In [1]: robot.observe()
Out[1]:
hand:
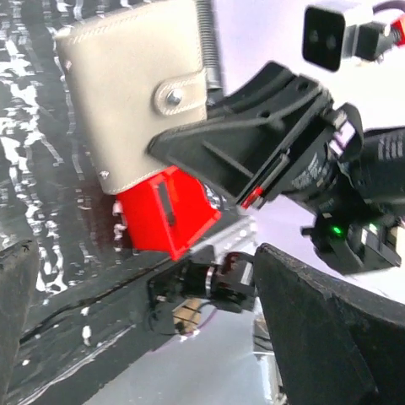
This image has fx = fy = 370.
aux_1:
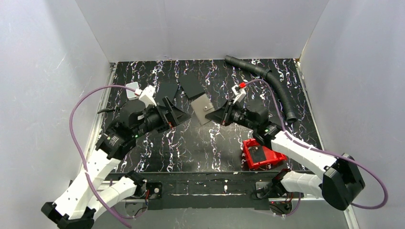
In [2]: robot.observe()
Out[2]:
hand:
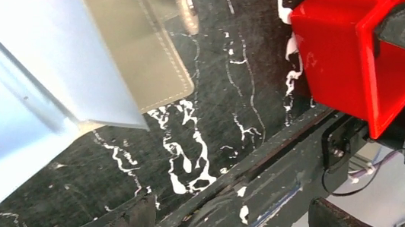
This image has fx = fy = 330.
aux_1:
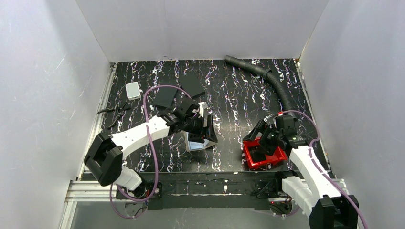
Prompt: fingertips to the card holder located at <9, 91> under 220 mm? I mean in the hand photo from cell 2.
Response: Yes.

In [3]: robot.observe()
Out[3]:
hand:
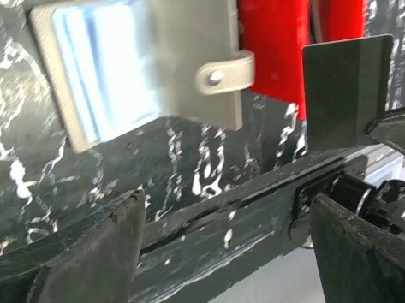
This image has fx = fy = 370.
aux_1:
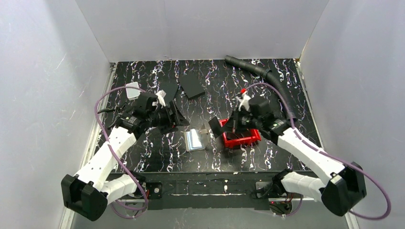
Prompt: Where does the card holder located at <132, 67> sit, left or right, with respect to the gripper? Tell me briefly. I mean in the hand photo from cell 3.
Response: The card holder located at <132, 67>? left.

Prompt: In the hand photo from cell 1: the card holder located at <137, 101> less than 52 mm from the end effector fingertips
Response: No.

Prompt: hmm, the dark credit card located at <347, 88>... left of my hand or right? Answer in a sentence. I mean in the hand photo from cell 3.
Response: For the dark credit card located at <347, 88>, it's right.

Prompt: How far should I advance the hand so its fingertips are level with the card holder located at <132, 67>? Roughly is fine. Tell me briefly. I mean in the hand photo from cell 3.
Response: 144 mm ahead.

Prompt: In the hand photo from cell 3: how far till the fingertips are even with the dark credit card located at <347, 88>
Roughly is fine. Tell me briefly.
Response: The dark credit card located at <347, 88>: 103 mm.

